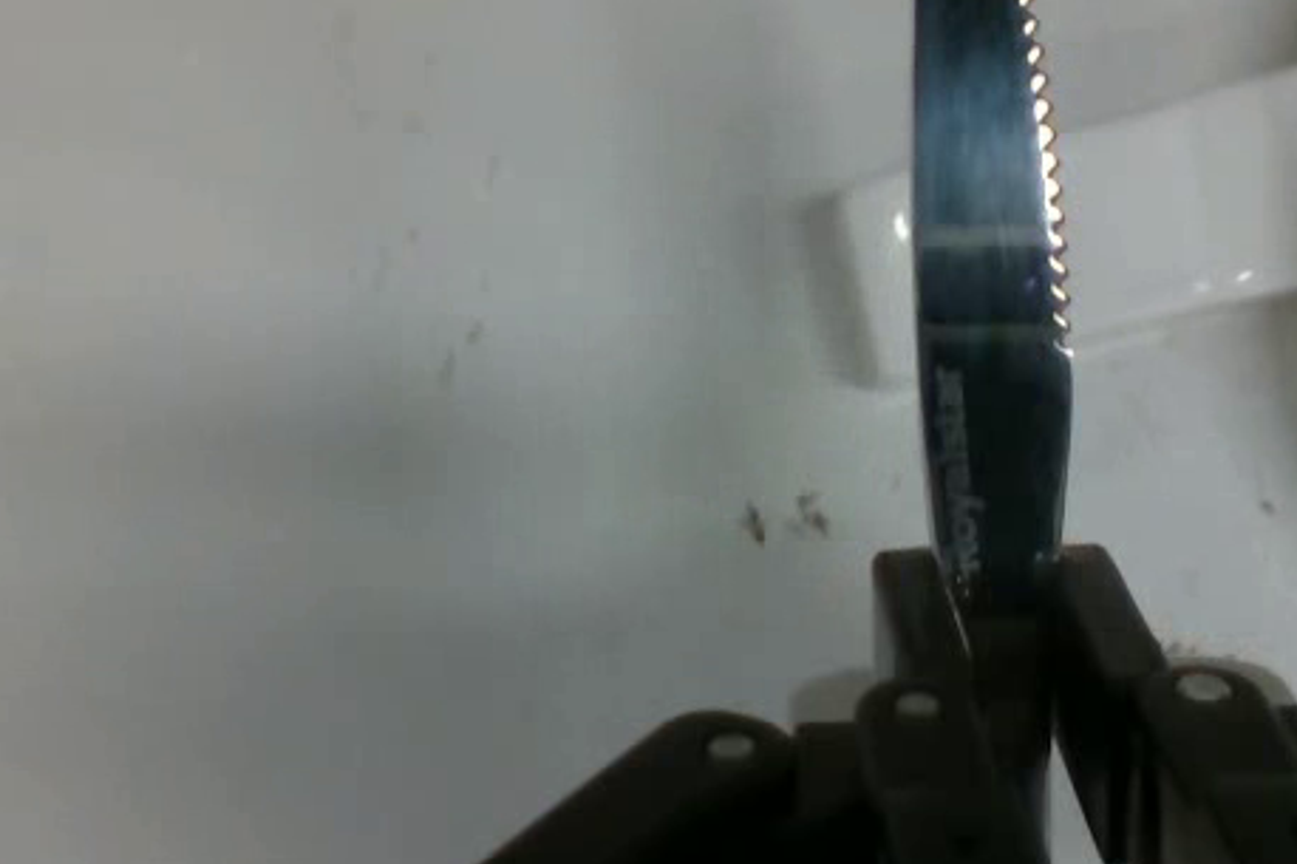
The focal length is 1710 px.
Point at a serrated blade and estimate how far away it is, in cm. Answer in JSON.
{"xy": [992, 330], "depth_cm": 18.0}
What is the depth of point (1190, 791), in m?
0.130
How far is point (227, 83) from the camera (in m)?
0.284
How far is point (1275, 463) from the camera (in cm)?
26.5
